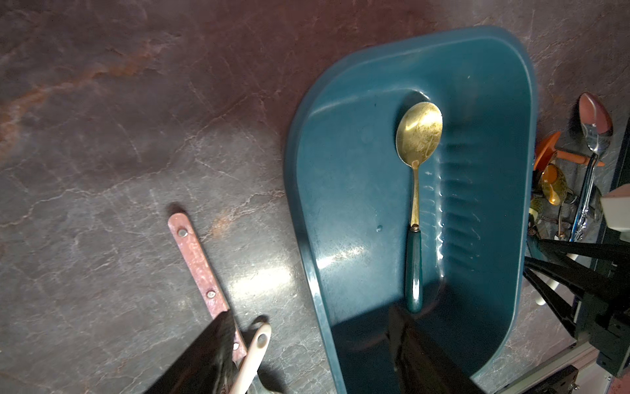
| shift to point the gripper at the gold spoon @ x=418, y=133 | right by 0.087 m, then up by 0.049 m |
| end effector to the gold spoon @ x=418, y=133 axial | 0.120 m |
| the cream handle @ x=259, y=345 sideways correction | left by 0.042 m |
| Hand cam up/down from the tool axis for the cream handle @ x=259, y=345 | down |
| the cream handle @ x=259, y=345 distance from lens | 0.176 m |
